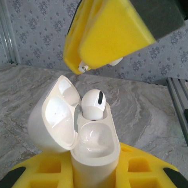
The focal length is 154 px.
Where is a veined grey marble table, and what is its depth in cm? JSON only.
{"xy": [11, 90], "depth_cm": 52.5}
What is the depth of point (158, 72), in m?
0.60
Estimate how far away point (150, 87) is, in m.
0.57
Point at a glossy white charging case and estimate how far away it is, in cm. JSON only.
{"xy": [95, 153], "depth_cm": 6.2}
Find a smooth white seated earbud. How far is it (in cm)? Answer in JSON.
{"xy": [93, 103], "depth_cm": 7.7}
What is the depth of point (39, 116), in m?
0.06
